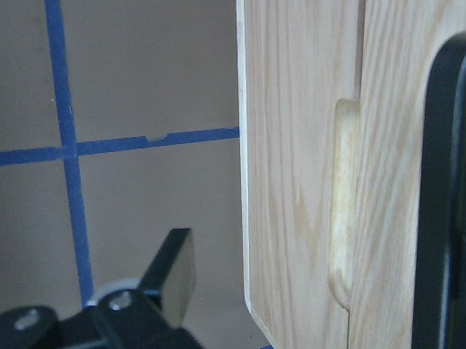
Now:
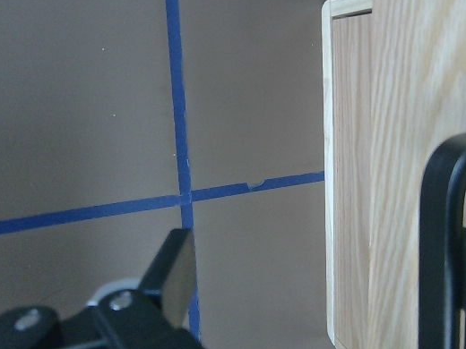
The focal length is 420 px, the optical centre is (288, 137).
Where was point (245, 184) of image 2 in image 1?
[143, 138]
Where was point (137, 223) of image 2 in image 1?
[9, 178]
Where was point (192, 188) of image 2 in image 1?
[77, 140]
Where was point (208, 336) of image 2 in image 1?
hidden
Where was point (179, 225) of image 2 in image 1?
[64, 183]
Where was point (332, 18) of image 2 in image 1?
out of view
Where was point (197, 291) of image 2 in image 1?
[89, 256]
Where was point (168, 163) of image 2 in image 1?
[46, 109]
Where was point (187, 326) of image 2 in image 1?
[78, 294]
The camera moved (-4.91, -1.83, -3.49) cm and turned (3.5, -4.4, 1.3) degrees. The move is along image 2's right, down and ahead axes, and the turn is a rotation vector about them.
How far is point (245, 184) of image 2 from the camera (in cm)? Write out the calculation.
Same point in image 1: (143, 138)
Lens distortion: small
Without the rotation = (143, 138) rotated by (-3.5, 4.4, -1.3) degrees = (178, 166)
Shift in x = 178 − 245 = -67 px
Pixels from centre = 178 − 288 = -110 px
Depth = (focal length × move right − pixels from centre × move ahead) / shift = (420 × (-4.91) − (-110) × (-3.49)) / (-67) = (-2062.2 − 383.9) / (-67) = -2446.1 / (-67) = 36.5 cm
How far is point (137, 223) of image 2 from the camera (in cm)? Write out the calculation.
Same point in image 1: (9, 178)
Lens distortion: small
Without the rotation = (9, 178) rotated by (-3.5, 4.4, -1.3) degrees = (53, 207)
Shift in x = 53 − 137 = -84 px
Pixels from centre = 53 − 288 = -235 px
Depth = (focal length × move right − pixels from centre × move ahead) / shift = (420 × (-4.91) − (-235) × (-3.49)) / (-84) = (-2062.2 − 820.15) / (-84) = -2882.35 / (-84) = 34.3 cm
